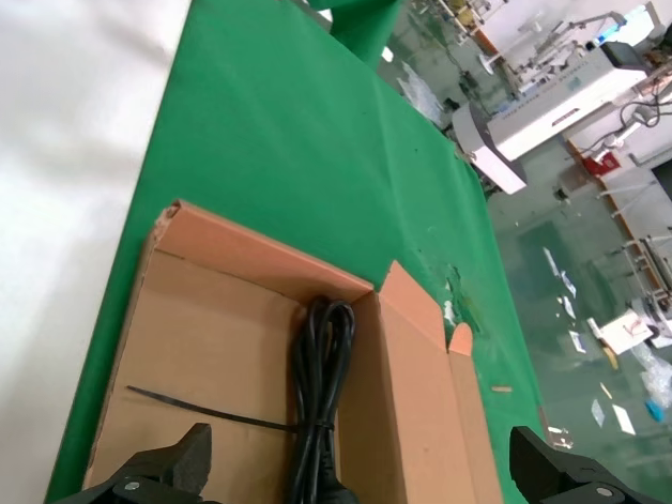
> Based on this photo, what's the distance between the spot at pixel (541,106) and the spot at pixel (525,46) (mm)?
2883
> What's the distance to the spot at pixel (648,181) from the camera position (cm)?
544.1
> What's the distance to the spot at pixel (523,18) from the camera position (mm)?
4727
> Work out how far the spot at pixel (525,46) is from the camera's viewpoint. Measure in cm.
494.3
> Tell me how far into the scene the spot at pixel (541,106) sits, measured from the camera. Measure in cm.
266.8
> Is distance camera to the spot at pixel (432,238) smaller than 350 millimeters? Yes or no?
No.
